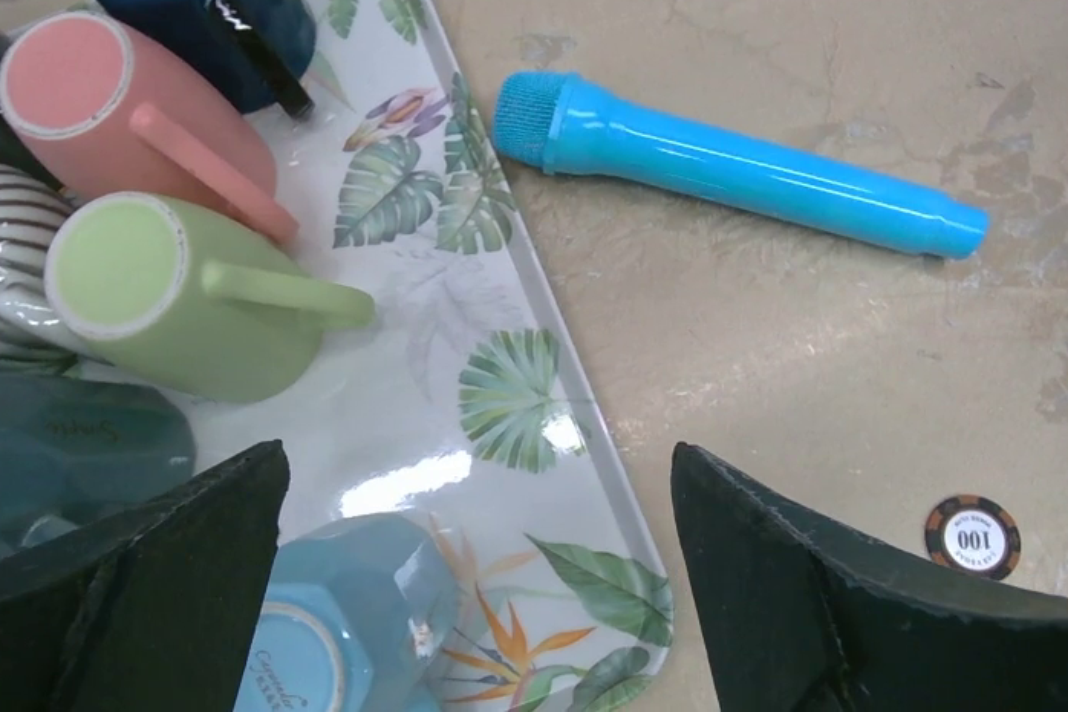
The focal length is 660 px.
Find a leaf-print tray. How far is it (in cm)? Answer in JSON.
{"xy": [438, 421], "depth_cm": 32.4}
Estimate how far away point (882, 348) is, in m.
0.317
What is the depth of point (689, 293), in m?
0.330
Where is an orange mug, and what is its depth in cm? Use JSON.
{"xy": [118, 115], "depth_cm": 25.3}
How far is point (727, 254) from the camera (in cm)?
33.2
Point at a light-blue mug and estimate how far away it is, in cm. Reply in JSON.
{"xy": [361, 597], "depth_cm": 21.8}
